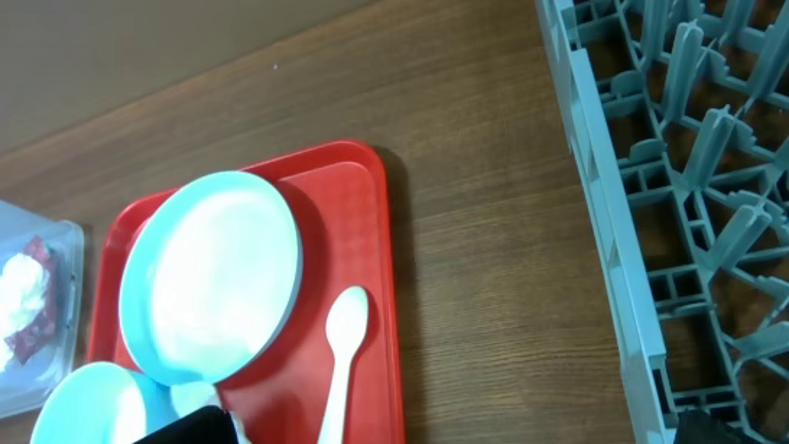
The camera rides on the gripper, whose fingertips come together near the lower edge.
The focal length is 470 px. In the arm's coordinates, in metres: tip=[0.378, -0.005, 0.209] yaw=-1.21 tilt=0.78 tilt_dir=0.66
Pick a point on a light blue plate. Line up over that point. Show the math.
Light blue plate: at (214, 265)
Where the gripper would land: (549, 415)
Error right in the picture: about -0.281 m
Error up in the picture: about 0.120 m
Picture right, in the arm's axes = (cos(yaw), sin(yaw)) = (cos(-1.21), sin(-1.21)) = (0.353, -0.936)
Picture up, in the arm's axes = (-sin(yaw), cos(yaw)) = (0.936, 0.353)
Move = error right * picture right + error up * picture up = -0.281 * (0.353, -0.936) + 0.120 * (0.936, 0.353) = (0.013, 0.305) m
Target = tip + move = (0.378, -0.005) + (0.013, 0.305) = (0.391, 0.300) m
Length of the move = sqrt(0.013^2 + 0.305^2) = 0.305 m
Lined up before the move (within 0.02 m)? 0.305 >= 0.02, so no
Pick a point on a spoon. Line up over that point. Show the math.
Spoon: at (346, 324)
Where the gripper would land: (549, 415)
Error right in the picture: about -0.143 m
Error up in the picture: about 0.062 m
Picture right, in the arm's axes = (cos(yaw), sin(yaw)) = (cos(-1.21), sin(-1.21)) = (0.353, -0.936)
Picture up, in the arm's axes = (-sin(yaw), cos(yaw)) = (0.936, 0.353)
Move = error right * picture right + error up * picture up = -0.143 * (0.353, -0.936) + 0.062 * (0.936, 0.353) = (0.008, 0.156) m
Target = tip + move = (0.378, -0.005) + (0.008, 0.156) = (0.386, 0.151) m
Length of the move = sqrt(0.008^2 + 0.156^2) = 0.156 m
Lined up before the move (within 0.02 m)? 0.156 >= 0.02, so no
